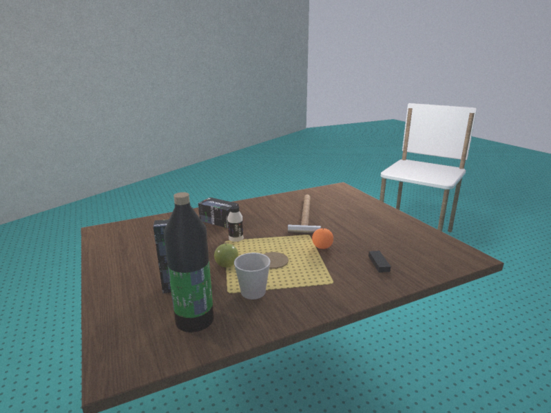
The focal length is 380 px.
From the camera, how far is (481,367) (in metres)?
1.538

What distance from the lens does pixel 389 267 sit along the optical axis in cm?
106.6

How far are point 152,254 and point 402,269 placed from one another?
74.6 centimetres

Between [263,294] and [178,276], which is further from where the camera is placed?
[263,294]

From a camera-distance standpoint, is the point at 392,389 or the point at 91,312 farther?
the point at 392,389

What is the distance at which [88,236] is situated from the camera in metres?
1.289

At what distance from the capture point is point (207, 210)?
1359 mm

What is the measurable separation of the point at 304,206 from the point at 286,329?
26.41 inches

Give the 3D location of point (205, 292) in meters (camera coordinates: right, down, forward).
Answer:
(-0.152, 0.187, 0.831)

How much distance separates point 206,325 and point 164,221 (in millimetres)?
269

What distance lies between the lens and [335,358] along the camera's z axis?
1588 millimetres

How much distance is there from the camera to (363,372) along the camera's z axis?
152.3 centimetres

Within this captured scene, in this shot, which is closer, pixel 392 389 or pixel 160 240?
pixel 160 240

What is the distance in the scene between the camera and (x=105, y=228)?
4.421 feet

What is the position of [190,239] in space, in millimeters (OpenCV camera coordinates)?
(-171, 66, 764)

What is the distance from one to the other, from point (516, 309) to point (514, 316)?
0.072 m

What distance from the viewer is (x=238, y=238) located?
124.3cm
